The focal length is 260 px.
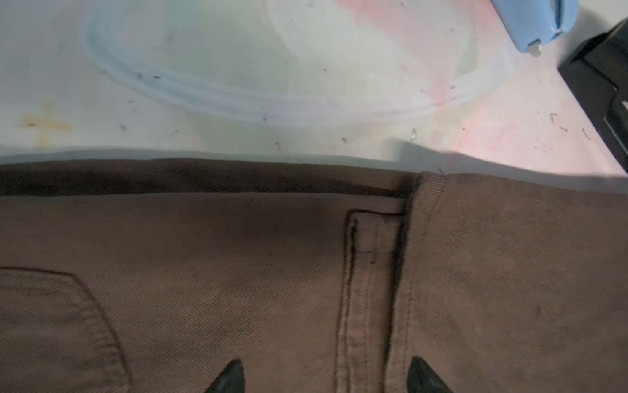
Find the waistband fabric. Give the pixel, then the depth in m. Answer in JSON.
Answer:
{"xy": [522, 289], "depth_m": 0.156}

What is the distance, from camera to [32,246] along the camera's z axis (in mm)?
127

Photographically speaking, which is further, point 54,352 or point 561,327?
point 561,327

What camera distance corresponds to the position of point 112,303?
129 millimetres

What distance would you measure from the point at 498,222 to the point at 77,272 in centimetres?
23.8

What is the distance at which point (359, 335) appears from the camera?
138mm

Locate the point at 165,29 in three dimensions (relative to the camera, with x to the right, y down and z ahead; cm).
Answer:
(-8.5, -8.9, 16.0)

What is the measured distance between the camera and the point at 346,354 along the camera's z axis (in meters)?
0.136

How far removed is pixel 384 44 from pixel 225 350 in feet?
0.648

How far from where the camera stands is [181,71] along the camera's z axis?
6.30 inches

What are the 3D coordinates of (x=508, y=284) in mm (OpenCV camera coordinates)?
(126, 53, 154)

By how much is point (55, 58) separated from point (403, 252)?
218 millimetres

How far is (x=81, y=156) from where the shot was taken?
0.498 feet

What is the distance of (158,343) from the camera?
130mm

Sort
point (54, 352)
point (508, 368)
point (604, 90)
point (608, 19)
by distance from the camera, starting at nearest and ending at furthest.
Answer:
point (54, 352)
point (508, 368)
point (604, 90)
point (608, 19)

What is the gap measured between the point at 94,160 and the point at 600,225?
1.067 ft

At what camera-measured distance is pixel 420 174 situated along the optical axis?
154 mm

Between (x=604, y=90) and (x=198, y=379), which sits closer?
(x=198, y=379)
